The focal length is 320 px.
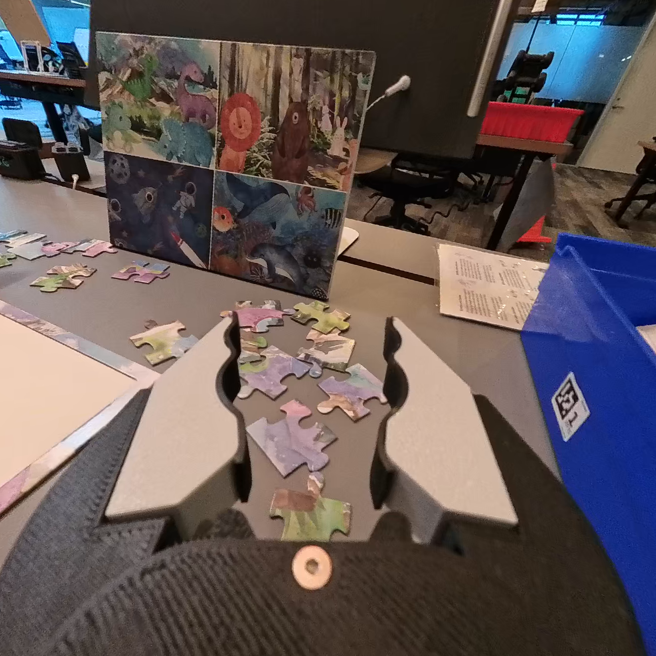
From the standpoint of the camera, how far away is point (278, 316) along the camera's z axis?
329mm

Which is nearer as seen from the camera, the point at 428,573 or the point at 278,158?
the point at 428,573

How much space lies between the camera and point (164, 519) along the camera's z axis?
5.7 cm

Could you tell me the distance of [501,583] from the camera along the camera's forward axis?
48 millimetres

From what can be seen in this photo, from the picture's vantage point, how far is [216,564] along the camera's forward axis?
4.7cm

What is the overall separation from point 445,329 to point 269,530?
25.6 cm

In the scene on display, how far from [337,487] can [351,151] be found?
0.29 m

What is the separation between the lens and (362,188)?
3.73 meters

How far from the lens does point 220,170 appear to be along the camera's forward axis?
13.87 inches

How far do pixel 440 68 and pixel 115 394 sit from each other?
39.2 cm

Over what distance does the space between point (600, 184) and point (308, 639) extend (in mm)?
6441

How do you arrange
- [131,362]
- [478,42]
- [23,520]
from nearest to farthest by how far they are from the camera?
1. [23,520]
2. [131,362]
3. [478,42]

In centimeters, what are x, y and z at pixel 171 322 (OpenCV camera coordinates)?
(-15.2, -0.5, 30.3)

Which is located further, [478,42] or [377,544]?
[478,42]

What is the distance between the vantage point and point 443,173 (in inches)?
82.00

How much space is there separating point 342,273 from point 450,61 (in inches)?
8.81

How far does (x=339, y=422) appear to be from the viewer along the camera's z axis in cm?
23.1

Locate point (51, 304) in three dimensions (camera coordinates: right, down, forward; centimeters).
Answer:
(-27.4, -2.3, 30.5)

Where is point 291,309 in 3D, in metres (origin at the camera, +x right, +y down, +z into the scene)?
(-0.041, -0.020, 0.343)

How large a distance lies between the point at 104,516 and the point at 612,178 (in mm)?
7026

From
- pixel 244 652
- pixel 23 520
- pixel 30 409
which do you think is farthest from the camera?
pixel 30 409

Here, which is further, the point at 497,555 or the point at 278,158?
the point at 278,158

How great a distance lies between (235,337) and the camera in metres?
0.12
